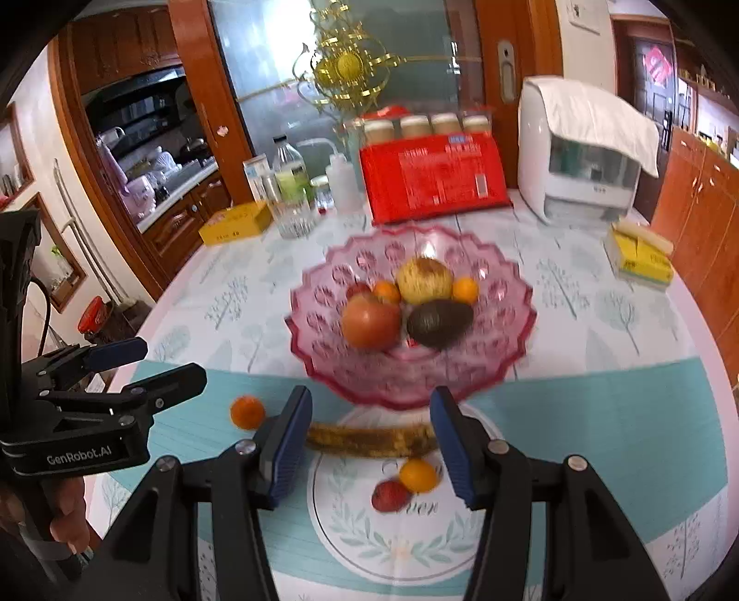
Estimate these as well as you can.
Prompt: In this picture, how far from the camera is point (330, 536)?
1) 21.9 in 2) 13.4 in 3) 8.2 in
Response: 3

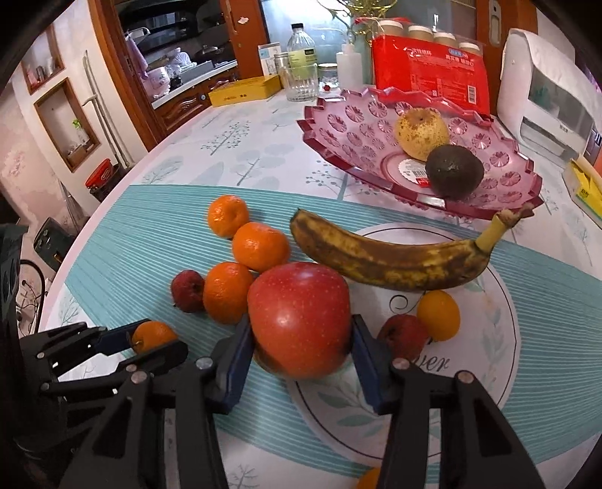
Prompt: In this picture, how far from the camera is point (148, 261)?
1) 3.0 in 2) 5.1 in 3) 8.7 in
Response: 3

